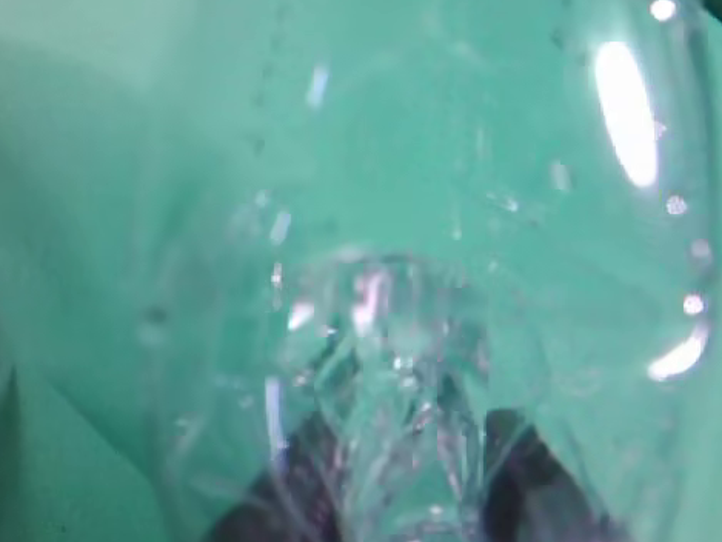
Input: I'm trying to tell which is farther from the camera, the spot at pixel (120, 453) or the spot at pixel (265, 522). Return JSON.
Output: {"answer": "spot at pixel (120, 453)"}
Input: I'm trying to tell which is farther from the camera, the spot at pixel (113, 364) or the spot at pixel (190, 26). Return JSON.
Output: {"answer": "spot at pixel (190, 26)"}
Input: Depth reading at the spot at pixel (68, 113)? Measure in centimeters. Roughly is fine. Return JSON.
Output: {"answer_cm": 30}
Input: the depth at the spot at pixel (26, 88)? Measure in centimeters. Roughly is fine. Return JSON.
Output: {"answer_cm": 30}
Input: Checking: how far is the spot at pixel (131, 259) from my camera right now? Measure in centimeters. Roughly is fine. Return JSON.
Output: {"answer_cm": 28}
